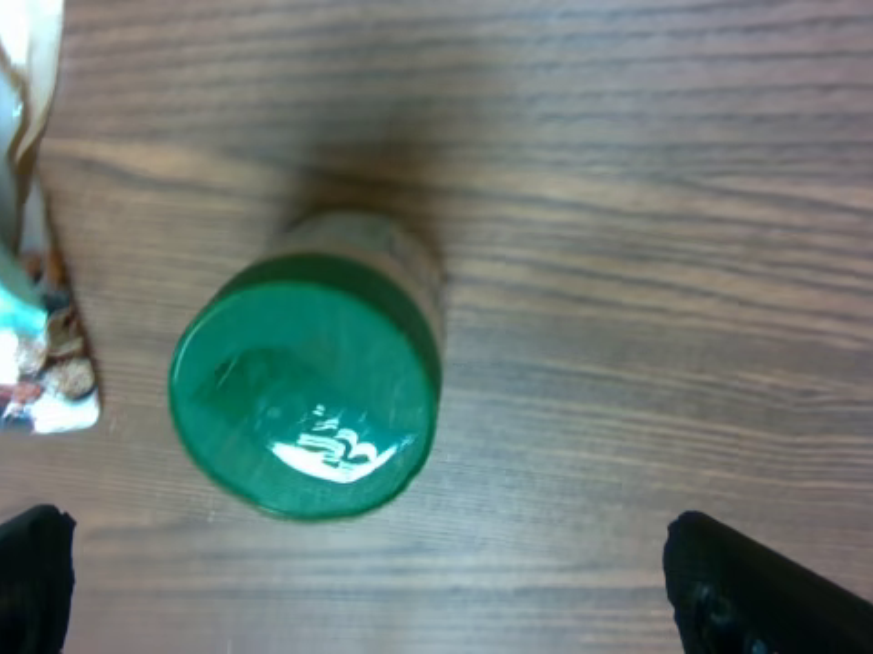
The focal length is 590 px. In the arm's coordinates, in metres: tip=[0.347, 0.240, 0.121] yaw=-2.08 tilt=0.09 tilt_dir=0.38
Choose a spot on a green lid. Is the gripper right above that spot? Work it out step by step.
Green lid: at (306, 386)
Spot straight below the gripper: (397, 406)
Error right in the picture ≈ -0.021 m
Error up in the picture ≈ 0.004 m
Picture right, in the arm's axes = (cos(yaw), sin(yaw)) = (cos(-2.08), sin(-2.08)) = (-0.487, -0.873)
Picture up, in the arm's axes = (-sin(yaw), cos(yaw)) = (0.873, -0.487)
Move = error right * picture right + error up * picture up = -0.021 * (-0.487, -0.873) + 0.004 * (0.873, -0.487) = (0.014, 0.016) m
Goal = tip + move = (0.347, 0.240) + (0.014, 0.016) = (0.361, 0.256) m
Distance to move = sqrt(0.014^2 + 0.016^2) = 0.021 m
Lined up (within 0.02 m)? 0.021 >= 0.02, so no
